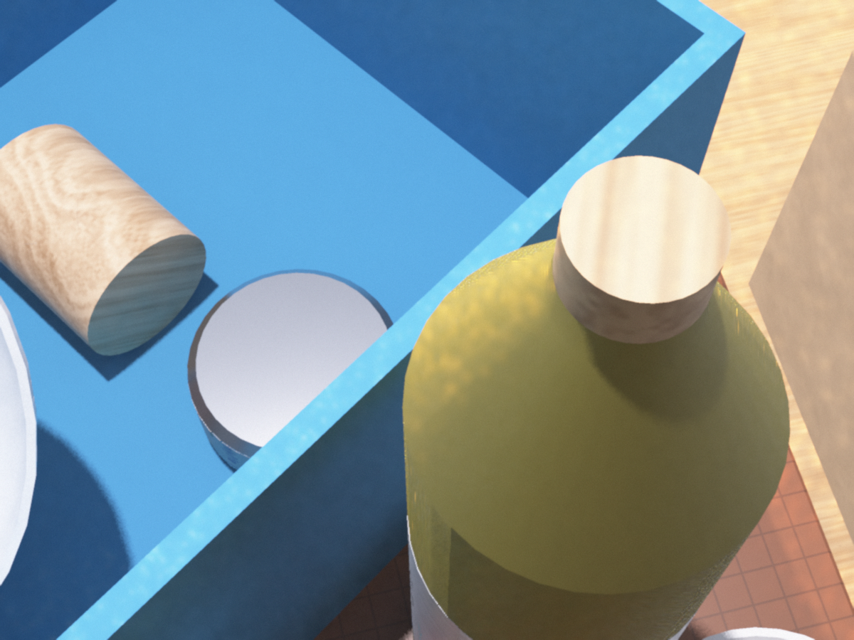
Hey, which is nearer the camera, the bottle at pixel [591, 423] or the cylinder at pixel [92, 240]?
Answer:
The bottle.
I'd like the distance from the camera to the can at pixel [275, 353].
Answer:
20.7 inches.
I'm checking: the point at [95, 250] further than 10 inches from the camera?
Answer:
Yes.
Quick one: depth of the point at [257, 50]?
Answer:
25.1 inches.
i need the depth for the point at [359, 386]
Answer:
14.8 inches.
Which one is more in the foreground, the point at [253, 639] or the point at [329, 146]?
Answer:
The point at [253, 639].
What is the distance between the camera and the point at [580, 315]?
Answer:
9.5 inches.
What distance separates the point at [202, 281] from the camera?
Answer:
22.9 inches.
